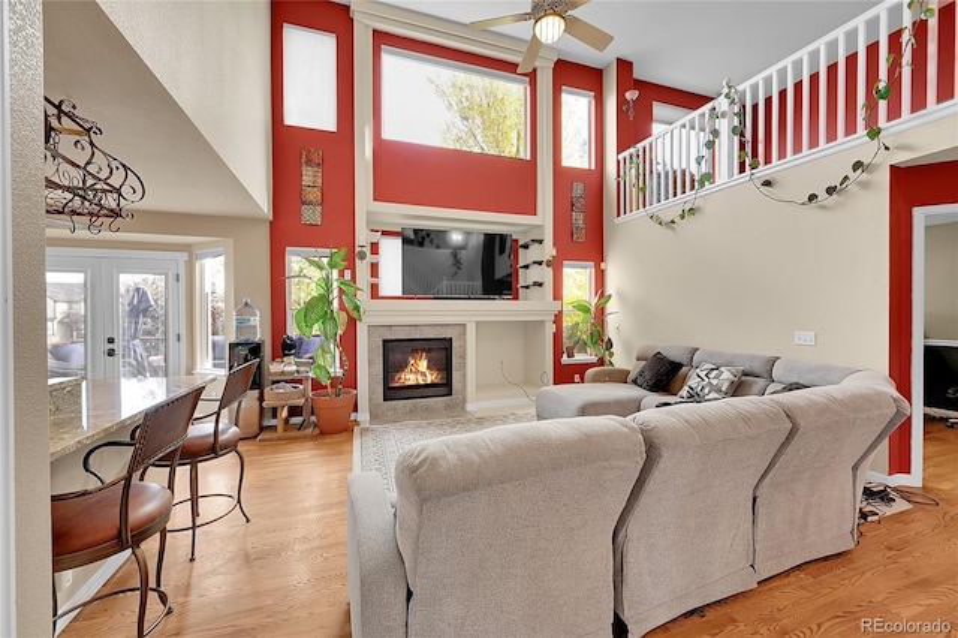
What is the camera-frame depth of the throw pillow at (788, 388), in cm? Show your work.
Opposite edges: (767, 392), (809, 387)
Physical size across the line of sight ≈ 33.0 cm
Size in pixels = √((809 - 767)² + (392 - 387)²) = 42 px
Focal length ≈ 410 px
Distance = focal length × physical size / size in pixels = 410 × 33.0 / 42 = 322.1 cm
